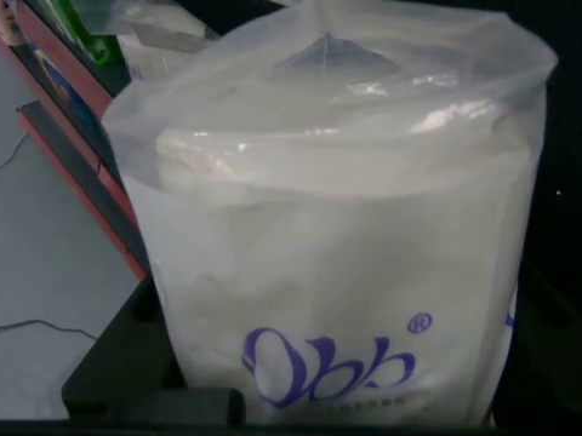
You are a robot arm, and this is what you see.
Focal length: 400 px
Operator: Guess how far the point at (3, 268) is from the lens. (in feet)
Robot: 4.5
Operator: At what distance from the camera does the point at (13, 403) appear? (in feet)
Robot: 4.1
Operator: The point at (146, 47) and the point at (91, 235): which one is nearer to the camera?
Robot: point at (146, 47)
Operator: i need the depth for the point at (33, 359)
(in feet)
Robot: 4.2
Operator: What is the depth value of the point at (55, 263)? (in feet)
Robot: 4.6
